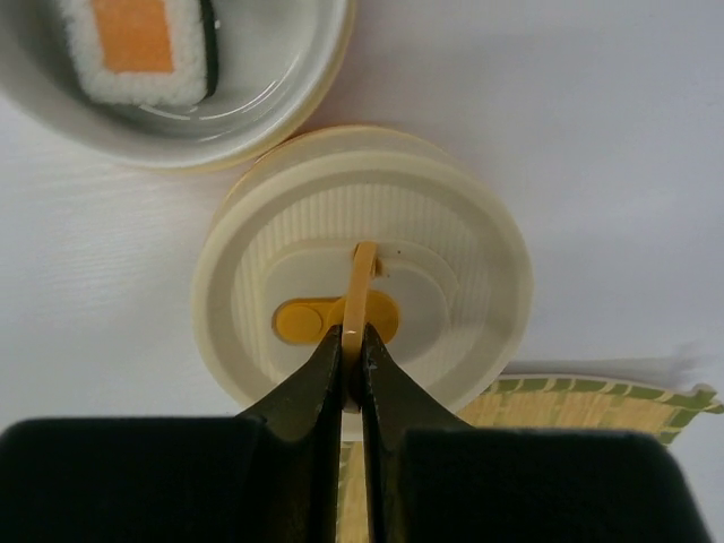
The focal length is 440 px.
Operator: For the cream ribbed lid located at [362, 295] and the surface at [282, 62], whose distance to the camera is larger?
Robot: The surface at [282, 62].
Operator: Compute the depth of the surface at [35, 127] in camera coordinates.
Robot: 17.3cm.
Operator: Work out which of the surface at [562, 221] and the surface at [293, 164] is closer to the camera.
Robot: The surface at [293, 164].
